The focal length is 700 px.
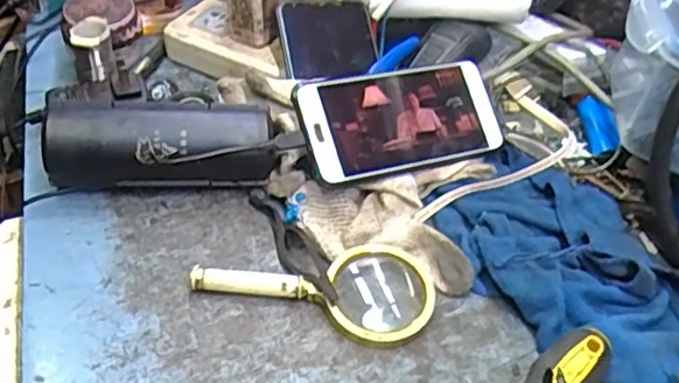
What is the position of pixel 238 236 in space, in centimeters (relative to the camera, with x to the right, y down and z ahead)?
(-6.9, 3.1, 47.7)

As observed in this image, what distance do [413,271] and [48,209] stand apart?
24.7 cm

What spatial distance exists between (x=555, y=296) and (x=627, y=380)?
6.2 cm

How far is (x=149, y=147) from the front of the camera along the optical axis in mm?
460

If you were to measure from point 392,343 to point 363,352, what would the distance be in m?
0.019

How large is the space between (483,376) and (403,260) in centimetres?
8.8

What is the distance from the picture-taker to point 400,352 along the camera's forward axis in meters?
0.424

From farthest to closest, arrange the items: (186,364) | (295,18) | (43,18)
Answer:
(43,18), (295,18), (186,364)

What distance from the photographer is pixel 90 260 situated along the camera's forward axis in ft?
1.468

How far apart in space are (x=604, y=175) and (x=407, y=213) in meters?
0.174

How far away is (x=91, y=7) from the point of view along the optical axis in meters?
0.545

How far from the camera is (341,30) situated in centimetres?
55.6

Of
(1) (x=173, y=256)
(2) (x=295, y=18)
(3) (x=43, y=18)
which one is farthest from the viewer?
(3) (x=43, y=18)

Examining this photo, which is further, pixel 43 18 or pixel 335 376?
pixel 43 18

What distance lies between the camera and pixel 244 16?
1.823ft

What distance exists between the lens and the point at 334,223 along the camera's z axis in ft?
1.583

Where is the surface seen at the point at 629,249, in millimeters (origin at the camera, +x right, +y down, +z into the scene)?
(192, 38, 462)

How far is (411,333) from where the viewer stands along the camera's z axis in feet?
1.408

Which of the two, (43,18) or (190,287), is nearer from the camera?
(190,287)

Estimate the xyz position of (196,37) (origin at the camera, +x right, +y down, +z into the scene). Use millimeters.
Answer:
(-119, -128, 582)

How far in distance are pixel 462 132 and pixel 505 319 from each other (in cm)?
14.6

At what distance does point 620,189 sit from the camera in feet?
1.773

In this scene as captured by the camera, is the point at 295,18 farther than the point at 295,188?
Yes
